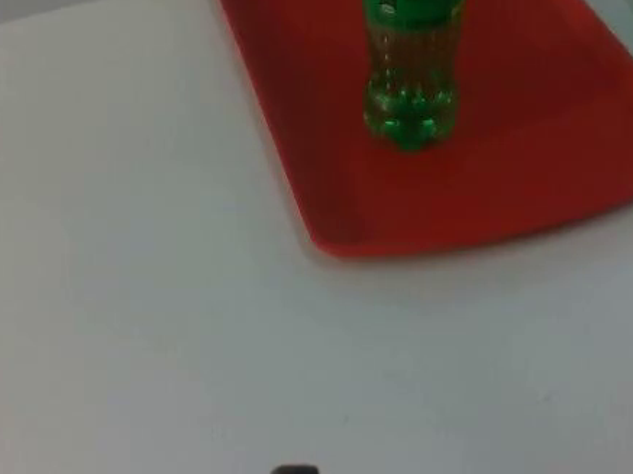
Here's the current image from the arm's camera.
In camera coordinates, the upright bottle at (412, 48) has a depth of 53.4 centimetres.
Relative to the camera, the tray at (542, 135) sits at a depth of 58.8 centimetres.
In camera coordinates, pixel (432, 276) has a depth of 51.9 centimetres.
Measured from the camera, the closer of pixel (186, 45) and pixel (258, 431) is pixel (258, 431).
Along the camera's viewing axis, pixel (167, 390) is 47.7 centimetres out.
